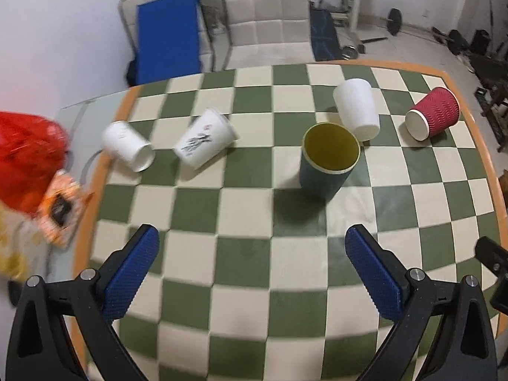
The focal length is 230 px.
Is the printed white cup at pixel <205, 142> small enough across to fit between gripper fingers set to 2.6 centimeters? Reply YES or NO.
NO
Horizontal direction for moving the small white cup at pixel <127, 145> to the printed white cup at pixel <205, 142>? (left/right)
right
When the plain white cup at pixel <357, 108> is moved to the printed white cup at pixel <205, 142>, does it go right or left in the photo?
left
Horizontal direction for moving the ribbed red cup at pixel <432, 116> to the small white cup at pixel <127, 145>? (left/right)
left
